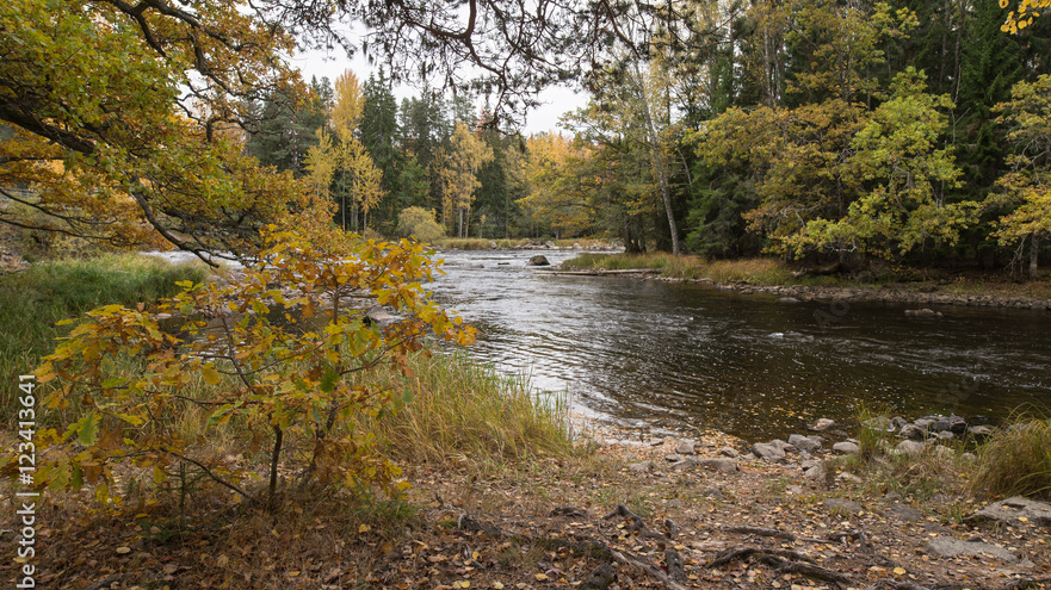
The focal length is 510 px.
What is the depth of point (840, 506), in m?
3.648
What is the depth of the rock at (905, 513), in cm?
354.5
